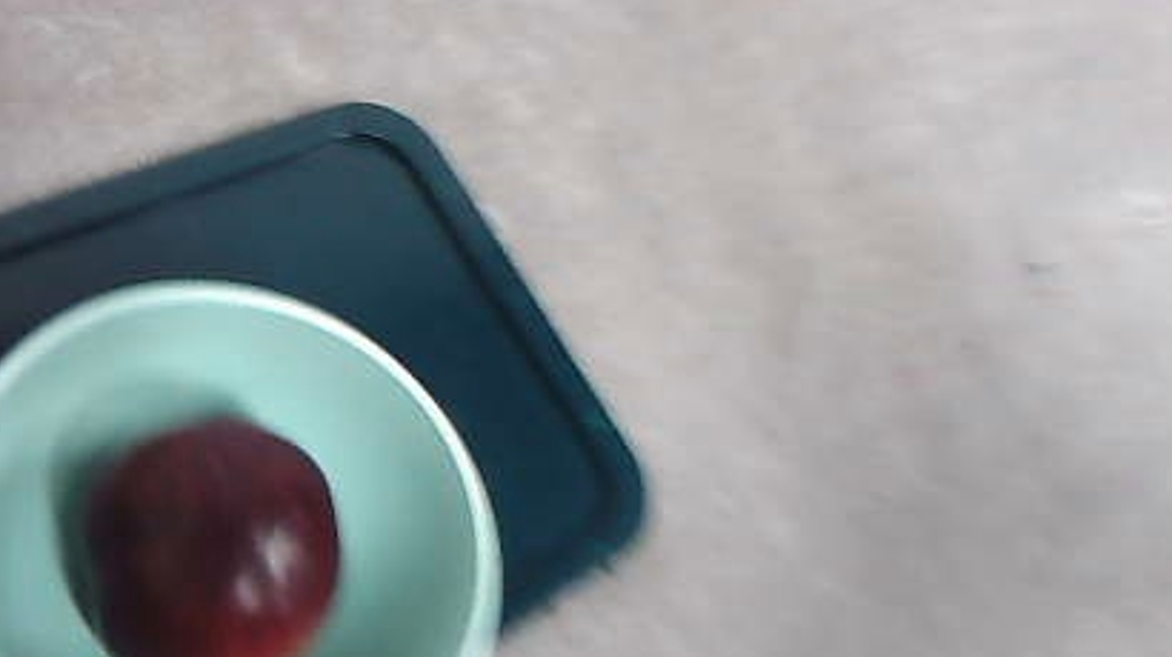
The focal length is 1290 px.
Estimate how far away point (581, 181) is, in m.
0.443
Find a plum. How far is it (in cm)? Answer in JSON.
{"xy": [215, 555], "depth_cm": 28.4}
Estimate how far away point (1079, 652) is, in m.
0.461
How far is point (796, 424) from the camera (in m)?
0.444
